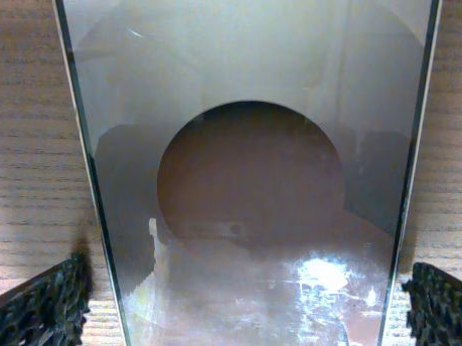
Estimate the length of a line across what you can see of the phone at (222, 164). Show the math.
True size ≈ 8.2 cm
Edge pixels: (87, 164), (414, 164)
Size in pixels = 414 − 87 = 327 px
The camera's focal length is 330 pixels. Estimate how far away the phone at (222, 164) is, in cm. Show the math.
Distance from the camera = focal length × true size ÷ size in pixels = 330 × 8.2 ÷ 327 = 8.3 cm
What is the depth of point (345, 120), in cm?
7.9
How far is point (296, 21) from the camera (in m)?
0.07
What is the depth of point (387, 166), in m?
0.08
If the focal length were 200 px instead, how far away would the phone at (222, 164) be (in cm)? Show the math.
Distance from the camera = focal length × true size ÷ size in pixels = 200 × 8.2 ÷ 327 = 5.0 cm
